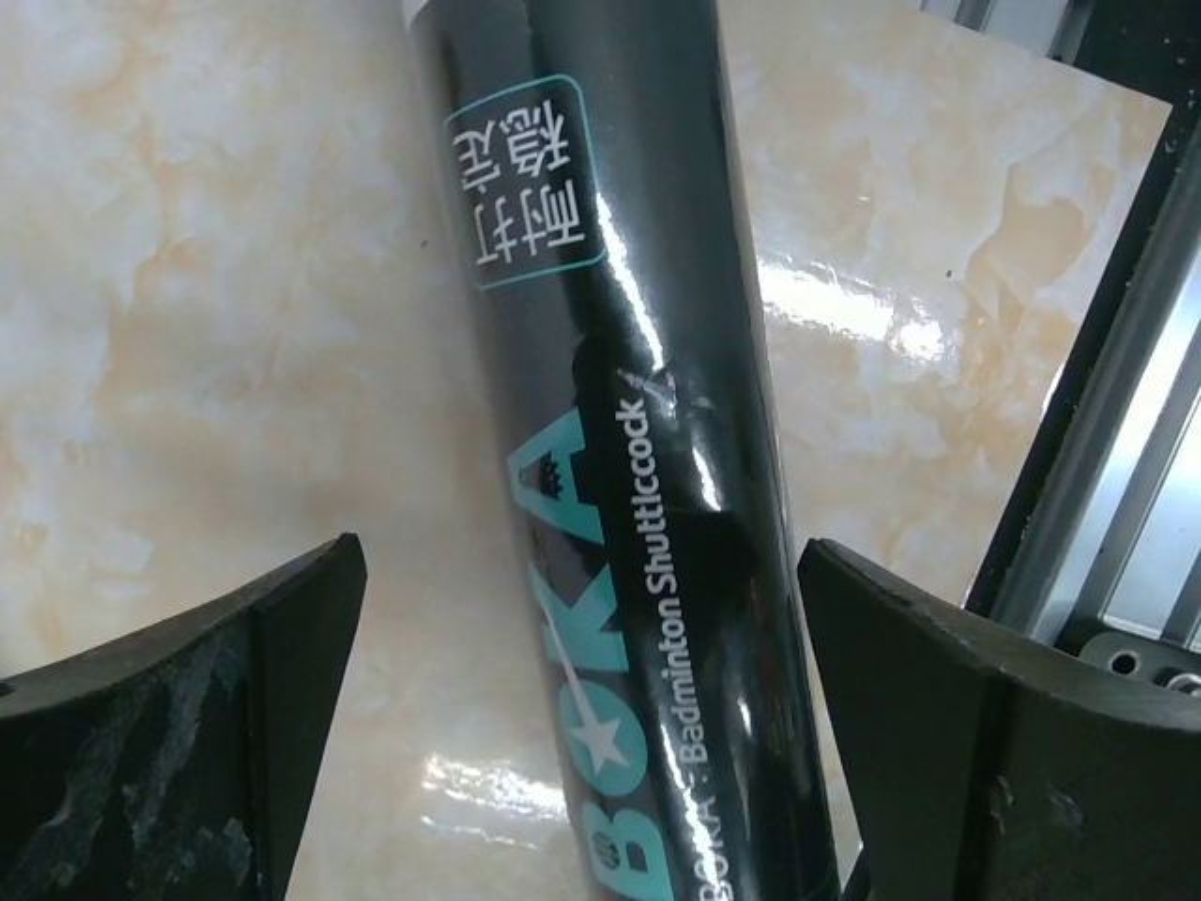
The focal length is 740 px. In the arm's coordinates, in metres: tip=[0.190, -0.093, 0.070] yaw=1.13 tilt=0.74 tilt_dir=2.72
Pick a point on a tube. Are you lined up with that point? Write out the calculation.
Tube: at (582, 111)
Going straight down, the gripper lands at: (582, 556)
Offset right in the picture ≈ 0.000 m
Offset up in the picture ≈ 0.082 m
Picture right, in the arm's axes = (cos(yaw), sin(yaw)) = (cos(1.13), sin(1.13)) = (0.427, 0.904)
Picture up, in the arm's axes = (-sin(yaw), cos(yaw)) = (-0.904, 0.427)
Move = offset right × picture right + offset up × picture up = 0.000 × (0.427, 0.904) + 0.082 × (-0.904, 0.427) = (-0.074, 0.035) m
New position = tip + move = (0.190, -0.093) + (-0.074, 0.035) = (0.116, -0.058) m
Length of the move = √((-0.074)² + 0.035²) = 0.082 m
Lined up (within 0.02 m)? 0.082 ≥ 0.02, so no
